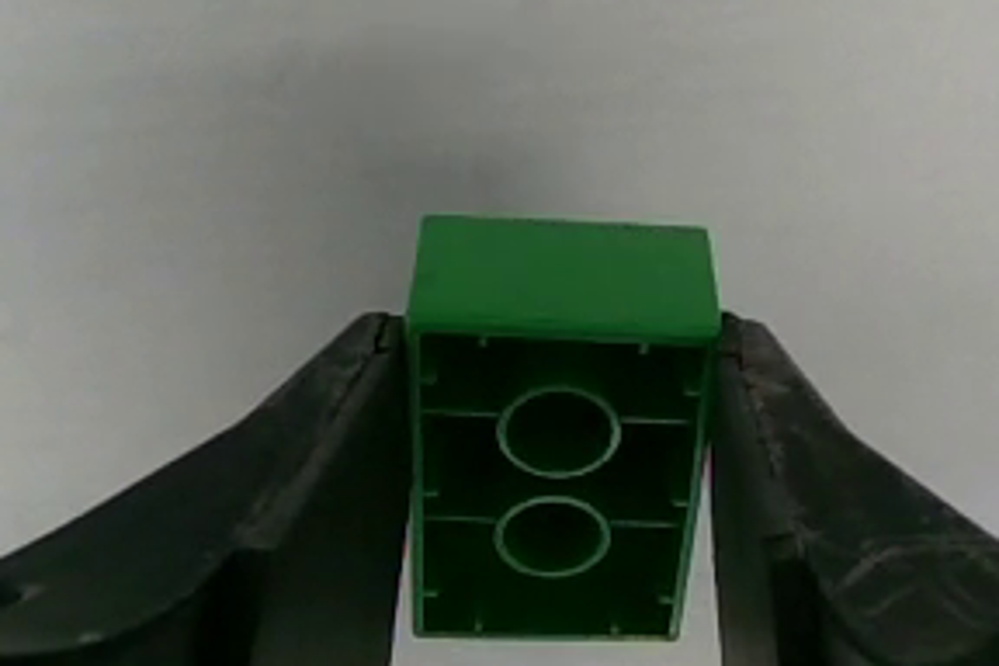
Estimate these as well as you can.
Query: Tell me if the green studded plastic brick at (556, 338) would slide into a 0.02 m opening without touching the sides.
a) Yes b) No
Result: b
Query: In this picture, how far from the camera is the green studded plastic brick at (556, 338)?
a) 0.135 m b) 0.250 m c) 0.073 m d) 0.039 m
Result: a
